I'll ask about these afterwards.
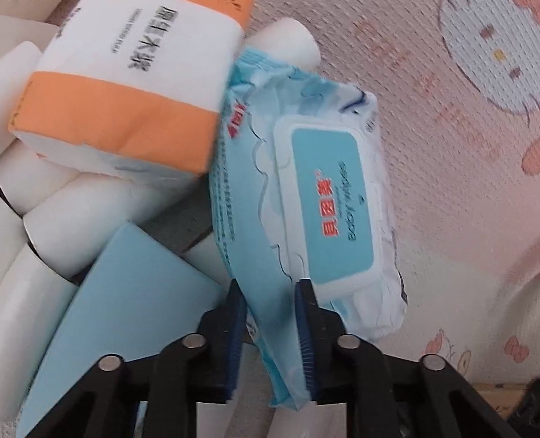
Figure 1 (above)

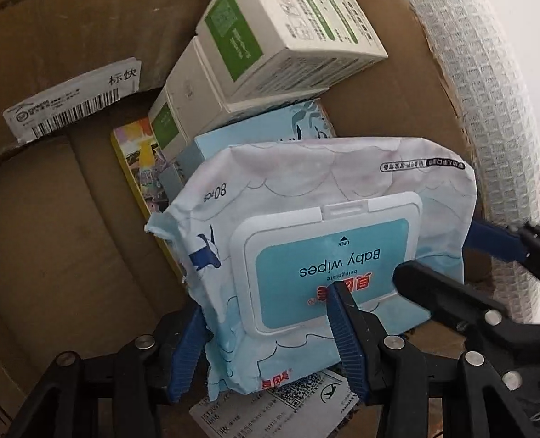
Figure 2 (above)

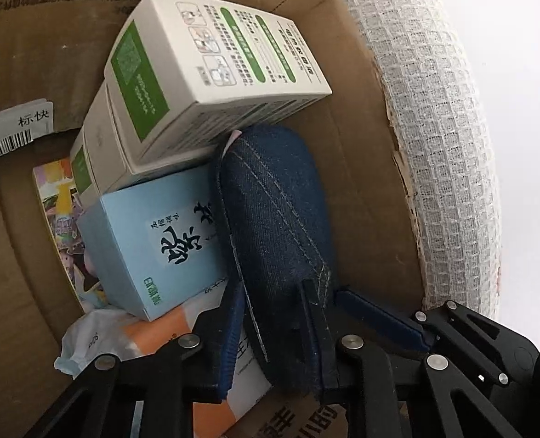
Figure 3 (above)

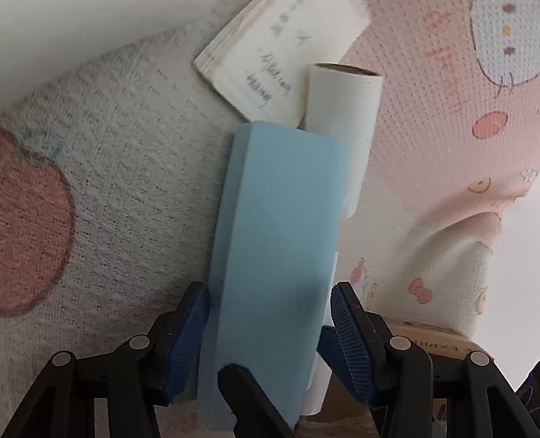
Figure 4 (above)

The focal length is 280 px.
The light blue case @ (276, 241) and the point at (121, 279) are 6.9 cm apart.
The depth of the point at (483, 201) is 43.7 cm.
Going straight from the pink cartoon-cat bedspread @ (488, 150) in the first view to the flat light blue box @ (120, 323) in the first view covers 34.0 cm.
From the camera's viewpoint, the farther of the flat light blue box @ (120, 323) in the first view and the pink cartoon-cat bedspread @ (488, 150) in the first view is the pink cartoon-cat bedspread.
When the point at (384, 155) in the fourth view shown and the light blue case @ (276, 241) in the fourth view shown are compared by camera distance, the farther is the point at (384, 155) in the fourth view shown.
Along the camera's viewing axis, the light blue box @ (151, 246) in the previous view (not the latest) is 13.6 cm out.
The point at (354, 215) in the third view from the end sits 11.7 cm from the camera.
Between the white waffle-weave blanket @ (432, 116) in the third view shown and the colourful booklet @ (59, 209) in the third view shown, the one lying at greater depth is the colourful booklet.
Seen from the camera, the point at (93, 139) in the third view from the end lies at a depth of 19.7 cm.
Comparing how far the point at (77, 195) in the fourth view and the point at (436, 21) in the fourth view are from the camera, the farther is the point at (436, 21) in the fourth view.
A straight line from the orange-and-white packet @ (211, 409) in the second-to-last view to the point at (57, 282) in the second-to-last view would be 14.3 cm long.
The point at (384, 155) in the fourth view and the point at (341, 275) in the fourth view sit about 14.2 cm from each other.
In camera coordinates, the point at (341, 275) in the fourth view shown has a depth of 30.4 cm.
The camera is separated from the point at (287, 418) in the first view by 16.4 cm.
